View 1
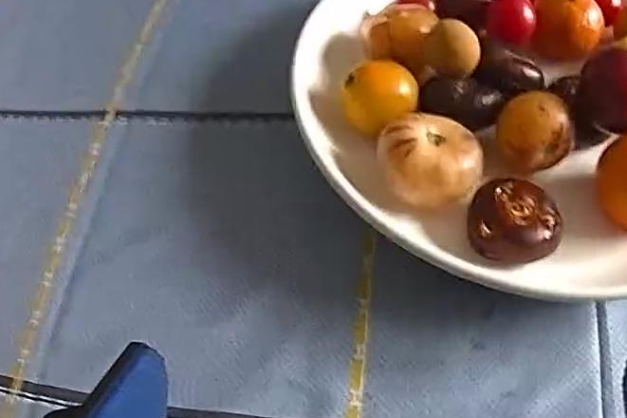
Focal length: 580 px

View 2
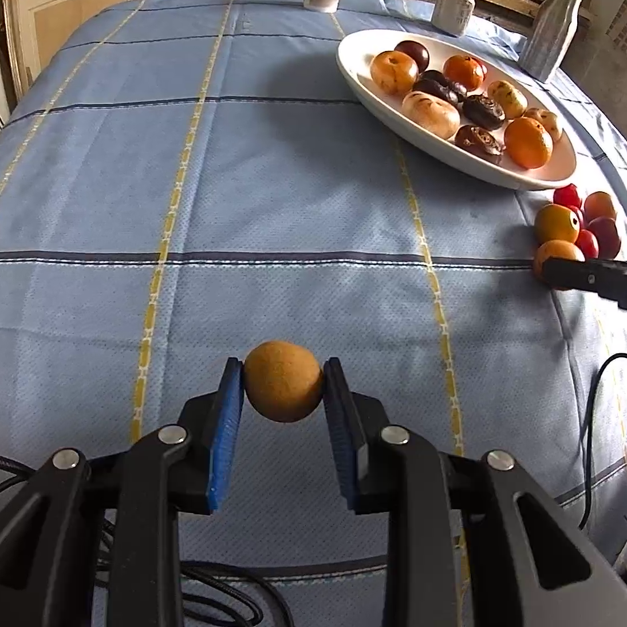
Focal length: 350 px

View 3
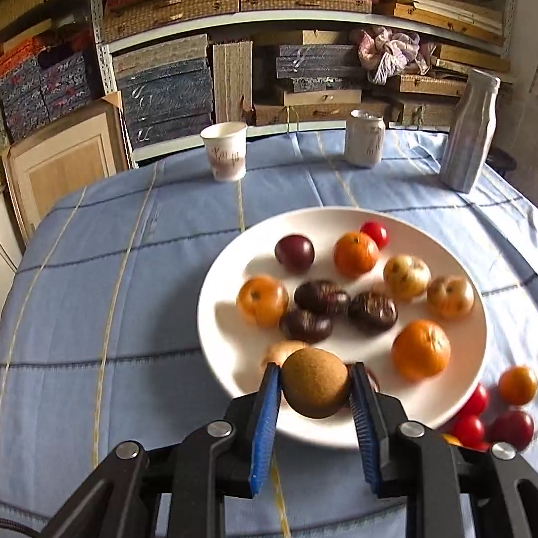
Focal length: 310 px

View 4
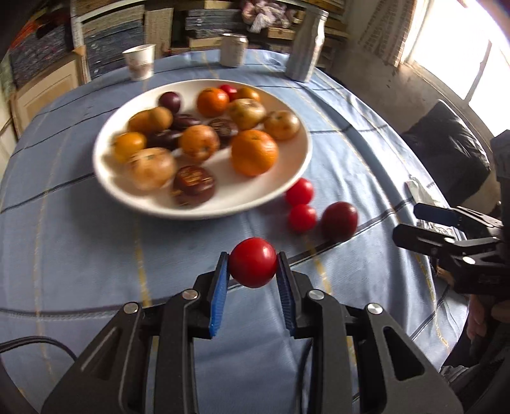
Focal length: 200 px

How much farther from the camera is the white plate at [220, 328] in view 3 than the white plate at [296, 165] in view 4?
5.3 cm.

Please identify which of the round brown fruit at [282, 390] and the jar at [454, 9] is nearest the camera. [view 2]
The round brown fruit.

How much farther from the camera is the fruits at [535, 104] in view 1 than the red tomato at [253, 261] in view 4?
14.8 cm.

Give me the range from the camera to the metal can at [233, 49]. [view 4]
Roughly 34.7 cm.

